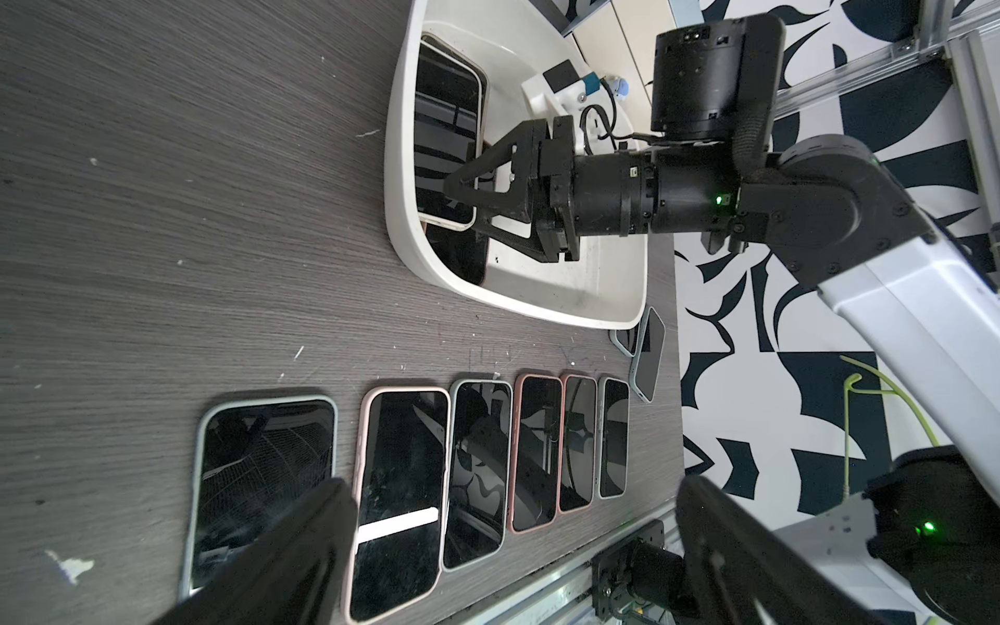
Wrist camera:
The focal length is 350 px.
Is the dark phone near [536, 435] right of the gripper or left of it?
right
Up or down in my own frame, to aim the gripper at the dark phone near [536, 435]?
down
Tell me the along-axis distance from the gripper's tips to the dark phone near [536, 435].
22.2 cm
